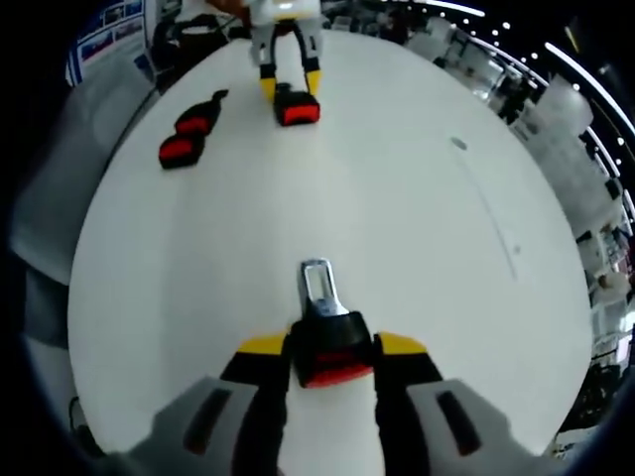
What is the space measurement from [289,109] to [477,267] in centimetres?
28.4

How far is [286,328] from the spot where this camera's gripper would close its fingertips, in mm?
35

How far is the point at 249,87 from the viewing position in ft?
0.949

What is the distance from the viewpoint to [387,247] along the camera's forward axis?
0.596 ft

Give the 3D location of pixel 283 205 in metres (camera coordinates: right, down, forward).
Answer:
(-0.037, -0.034, 0.185)

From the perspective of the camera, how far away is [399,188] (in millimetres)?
216

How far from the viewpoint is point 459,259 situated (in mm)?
189

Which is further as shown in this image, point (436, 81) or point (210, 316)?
point (436, 81)

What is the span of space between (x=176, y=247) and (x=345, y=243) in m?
0.152

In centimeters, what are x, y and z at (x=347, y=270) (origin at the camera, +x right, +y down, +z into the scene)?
(1.9, 2.2, 16.8)

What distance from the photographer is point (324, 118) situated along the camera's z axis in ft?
0.846

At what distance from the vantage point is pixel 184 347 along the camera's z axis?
0.395ft

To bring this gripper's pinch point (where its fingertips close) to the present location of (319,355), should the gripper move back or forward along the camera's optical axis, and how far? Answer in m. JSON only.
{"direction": "back", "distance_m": 0.022}

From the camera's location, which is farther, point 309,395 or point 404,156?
point 404,156

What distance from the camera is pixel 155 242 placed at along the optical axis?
0.494 feet

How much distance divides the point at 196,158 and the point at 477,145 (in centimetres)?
50.2

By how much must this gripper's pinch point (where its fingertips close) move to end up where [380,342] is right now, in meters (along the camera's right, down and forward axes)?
(0.024, -0.011, -0.030)

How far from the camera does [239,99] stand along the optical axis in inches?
10.44

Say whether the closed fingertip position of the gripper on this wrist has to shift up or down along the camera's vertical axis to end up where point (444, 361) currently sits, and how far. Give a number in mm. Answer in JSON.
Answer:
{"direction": "down", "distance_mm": 43}

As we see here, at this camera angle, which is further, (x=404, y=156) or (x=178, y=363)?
(x=404, y=156)

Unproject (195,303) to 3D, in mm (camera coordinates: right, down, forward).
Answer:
(-100, 48, 137)

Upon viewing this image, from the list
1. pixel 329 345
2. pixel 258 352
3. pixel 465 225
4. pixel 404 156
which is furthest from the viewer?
pixel 404 156

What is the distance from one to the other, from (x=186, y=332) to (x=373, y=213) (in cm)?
19.5

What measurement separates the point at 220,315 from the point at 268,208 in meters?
0.100

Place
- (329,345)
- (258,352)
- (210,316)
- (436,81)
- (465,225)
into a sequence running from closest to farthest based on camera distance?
(258,352)
(329,345)
(210,316)
(465,225)
(436,81)

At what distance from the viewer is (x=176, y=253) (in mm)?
151

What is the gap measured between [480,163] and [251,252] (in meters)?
0.405
